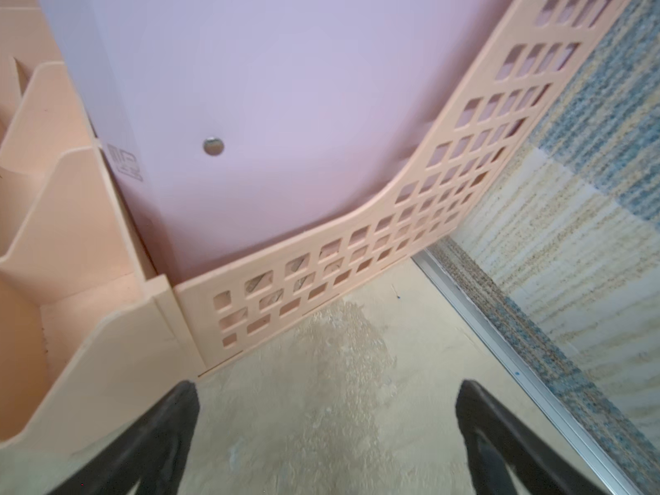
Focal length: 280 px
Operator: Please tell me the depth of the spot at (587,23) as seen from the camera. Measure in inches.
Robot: 5.8 inches
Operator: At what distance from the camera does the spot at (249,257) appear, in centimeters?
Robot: 11.3 centimeters
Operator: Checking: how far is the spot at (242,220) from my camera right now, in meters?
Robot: 0.153 meters
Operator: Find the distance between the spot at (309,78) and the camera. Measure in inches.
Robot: 4.5 inches
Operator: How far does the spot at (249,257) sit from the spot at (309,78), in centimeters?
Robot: 7.3 centimeters
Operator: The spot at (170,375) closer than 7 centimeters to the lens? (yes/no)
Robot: No
